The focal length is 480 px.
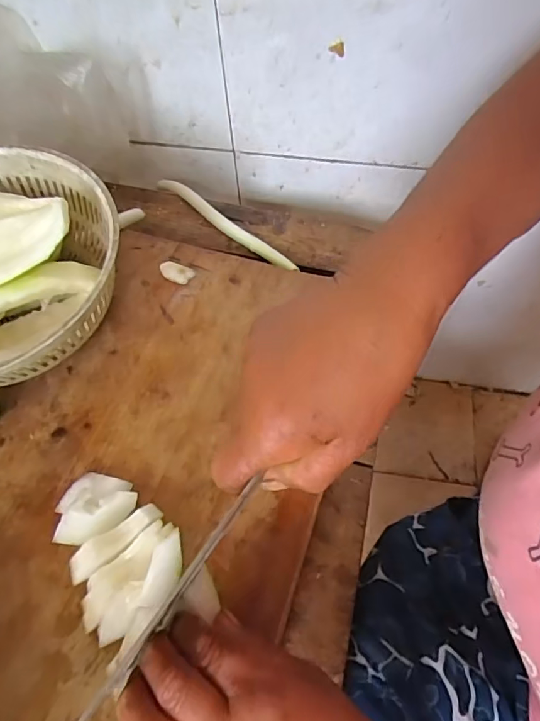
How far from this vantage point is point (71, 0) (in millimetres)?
393

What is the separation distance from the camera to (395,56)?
0.391 metres

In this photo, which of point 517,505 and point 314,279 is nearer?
point 517,505

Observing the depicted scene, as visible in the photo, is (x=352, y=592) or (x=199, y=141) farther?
(x=199, y=141)

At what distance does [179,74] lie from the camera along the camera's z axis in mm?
434

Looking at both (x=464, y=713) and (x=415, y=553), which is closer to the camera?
(x=464, y=713)

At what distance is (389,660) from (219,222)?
38.9 cm

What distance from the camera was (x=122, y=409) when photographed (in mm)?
376

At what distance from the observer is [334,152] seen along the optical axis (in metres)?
0.480

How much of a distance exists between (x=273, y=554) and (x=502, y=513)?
14.8 centimetres

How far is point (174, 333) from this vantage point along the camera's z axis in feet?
1.337

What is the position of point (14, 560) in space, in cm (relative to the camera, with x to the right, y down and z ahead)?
(-16.5, 12.9, 32.8)

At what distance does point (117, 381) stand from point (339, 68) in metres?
0.331

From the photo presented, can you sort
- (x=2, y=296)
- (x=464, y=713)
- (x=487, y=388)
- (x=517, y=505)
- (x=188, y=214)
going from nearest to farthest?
(x=517, y=505)
(x=464, y=713)
(x=2, y=296)
(x=188, y=214)
(x=487, y=388)

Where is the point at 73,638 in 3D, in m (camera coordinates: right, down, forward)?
(-0.118, 0.167, 0.306)

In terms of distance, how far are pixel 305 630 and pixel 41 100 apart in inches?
17.65

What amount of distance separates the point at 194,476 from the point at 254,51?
1.183ft

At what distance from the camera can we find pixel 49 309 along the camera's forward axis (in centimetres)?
39.2

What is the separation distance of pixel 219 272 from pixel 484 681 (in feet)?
1.171

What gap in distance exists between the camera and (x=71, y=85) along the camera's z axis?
388 millimetres

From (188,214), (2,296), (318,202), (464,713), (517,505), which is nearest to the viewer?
(517,505)

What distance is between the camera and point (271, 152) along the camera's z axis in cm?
49.5

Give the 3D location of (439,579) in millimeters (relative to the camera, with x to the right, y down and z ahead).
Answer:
(116, 149, 334)
